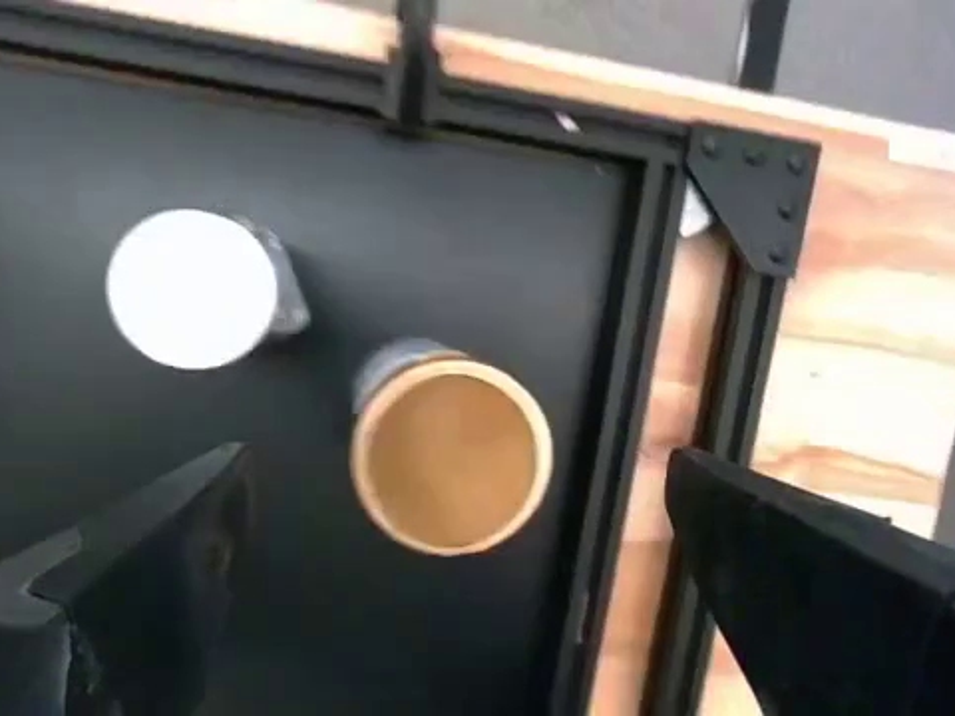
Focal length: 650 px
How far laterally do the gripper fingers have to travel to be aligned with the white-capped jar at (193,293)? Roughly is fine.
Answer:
7 cm left
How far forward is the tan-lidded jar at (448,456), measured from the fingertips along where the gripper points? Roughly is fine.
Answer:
8 cm
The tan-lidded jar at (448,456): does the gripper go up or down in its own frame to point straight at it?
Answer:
down
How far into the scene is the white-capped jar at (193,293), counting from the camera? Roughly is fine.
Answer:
19 cm
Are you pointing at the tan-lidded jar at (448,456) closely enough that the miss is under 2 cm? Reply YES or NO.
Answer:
NO
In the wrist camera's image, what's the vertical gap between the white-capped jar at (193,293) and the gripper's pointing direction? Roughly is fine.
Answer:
1 cm up
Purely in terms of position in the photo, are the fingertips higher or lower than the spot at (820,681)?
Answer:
higher
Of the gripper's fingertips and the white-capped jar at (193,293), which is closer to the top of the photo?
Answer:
the white-capped jar at (193,293)
